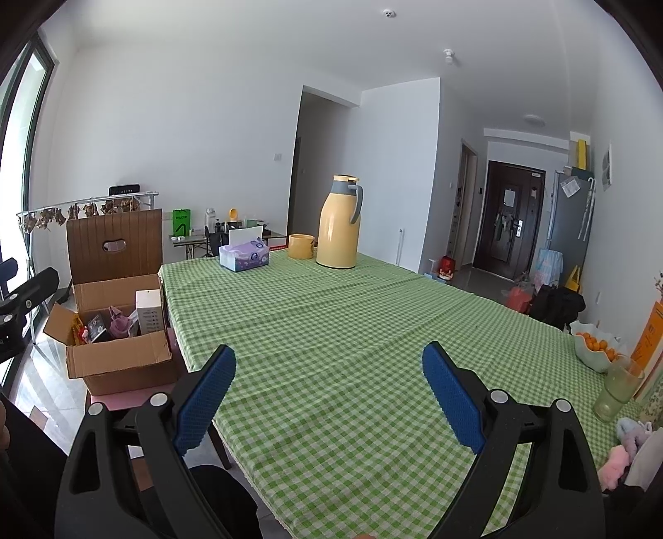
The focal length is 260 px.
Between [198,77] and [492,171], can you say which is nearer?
[198,77]

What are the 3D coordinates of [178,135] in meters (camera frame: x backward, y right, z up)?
(-1.969, -1.525, 1.407)

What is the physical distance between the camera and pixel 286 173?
9.775ft

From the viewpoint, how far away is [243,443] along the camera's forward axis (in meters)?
0.218

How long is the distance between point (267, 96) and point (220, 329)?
3.017 meters

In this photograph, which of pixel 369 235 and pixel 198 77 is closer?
pixel 198 77

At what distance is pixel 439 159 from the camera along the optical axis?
8.824 feet

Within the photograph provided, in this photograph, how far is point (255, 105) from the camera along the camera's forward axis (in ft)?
7.786

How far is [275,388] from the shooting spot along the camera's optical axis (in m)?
0.309

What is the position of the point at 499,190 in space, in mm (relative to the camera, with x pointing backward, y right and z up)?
(-3815, 3177, 1562)

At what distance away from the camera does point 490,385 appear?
1.081ft

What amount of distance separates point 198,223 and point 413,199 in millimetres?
2516

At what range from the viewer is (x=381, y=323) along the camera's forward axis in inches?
20.37

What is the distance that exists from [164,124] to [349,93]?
2.629m

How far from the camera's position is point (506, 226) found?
3844 mm

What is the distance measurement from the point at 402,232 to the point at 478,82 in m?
2.290

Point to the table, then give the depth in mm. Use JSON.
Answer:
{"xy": [332, 324], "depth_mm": 500}

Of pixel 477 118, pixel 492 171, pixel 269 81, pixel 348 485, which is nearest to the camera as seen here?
pixel 348 485
